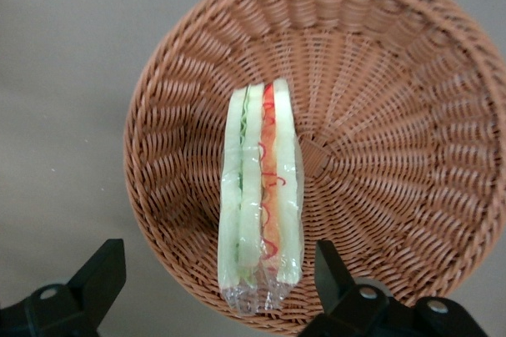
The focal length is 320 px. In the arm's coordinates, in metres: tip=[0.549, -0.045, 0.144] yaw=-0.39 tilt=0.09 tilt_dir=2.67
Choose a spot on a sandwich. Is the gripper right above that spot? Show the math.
Sandwich: pixel (260, 203)
Going straight down, the gripper lands at: (231, 218)
Gap right in the picture ≈ 0.018 m
Gap up in the picture ≈ 0.009 m
Picture right, in the arm's axes = (cos(yaw), sin(yaw)) = (cos(-0.39), sin(-0.39)) = (0.925, -0.380)
Picture up, in the arm's axes = (-sin(yaw), cos(yaw)) = (0.380, 0.925)
Move = gap right · picture right + gap up · picture up = 0.018 · (0.925, -0.380) + 0.009 · (0.380, 0.925) = (0.020, 0.001) m
Target = tip + move = (0.549, -0.045) + (0.020, 0.001) = (0.569, -0.044) m
Distance to move = √(0.020² + 0.001²) = 0.02002 m
Lined up (within 0.02 m)? 0.02002 ≥ 0.02, so no
